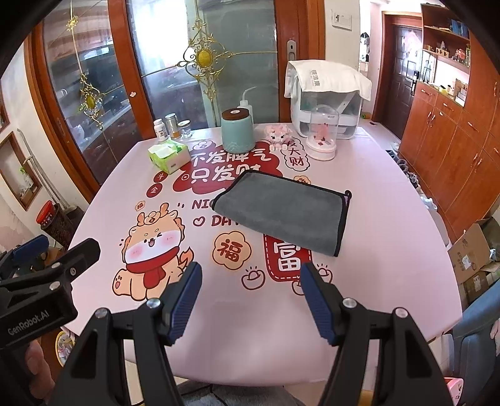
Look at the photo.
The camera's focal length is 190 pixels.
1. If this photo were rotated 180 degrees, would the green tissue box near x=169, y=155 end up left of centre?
no
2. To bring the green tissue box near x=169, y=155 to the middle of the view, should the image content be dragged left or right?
right
